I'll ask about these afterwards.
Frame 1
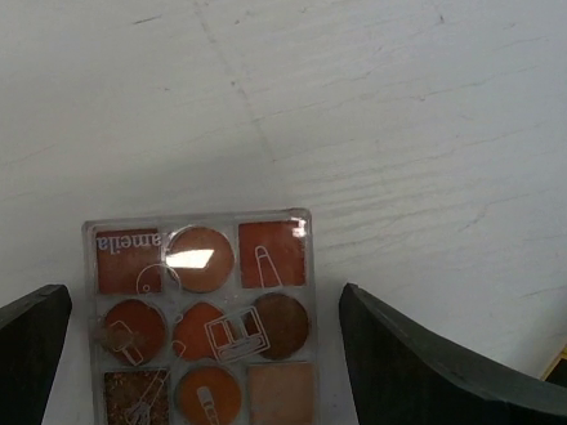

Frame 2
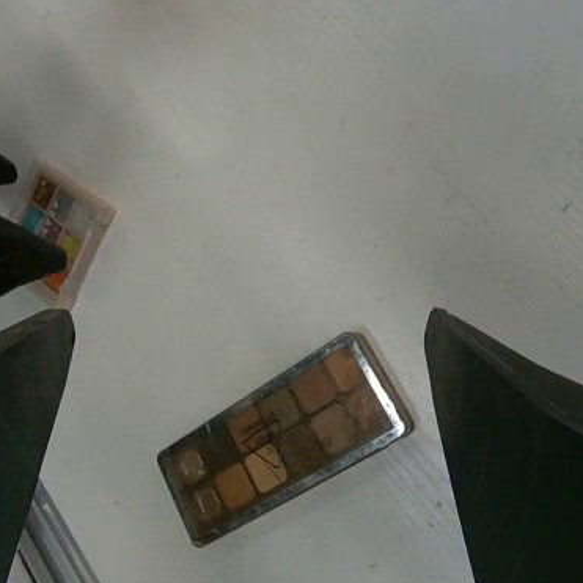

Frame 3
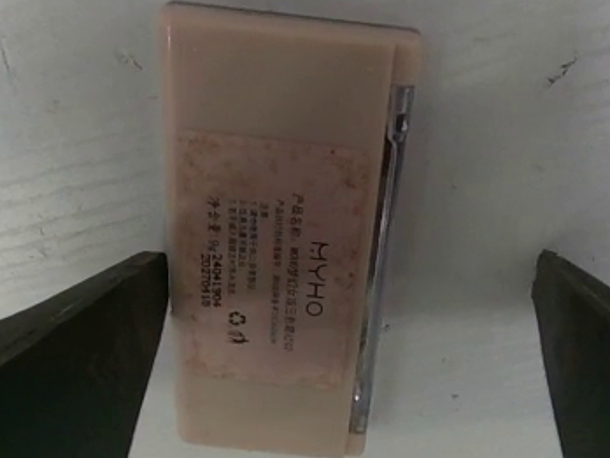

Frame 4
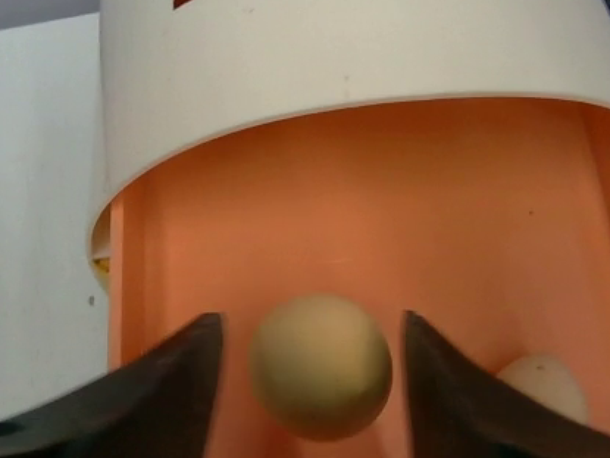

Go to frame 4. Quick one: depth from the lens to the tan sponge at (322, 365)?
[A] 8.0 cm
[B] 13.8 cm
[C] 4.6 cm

B

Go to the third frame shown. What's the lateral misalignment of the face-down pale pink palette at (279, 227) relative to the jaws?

left 1.3 cm

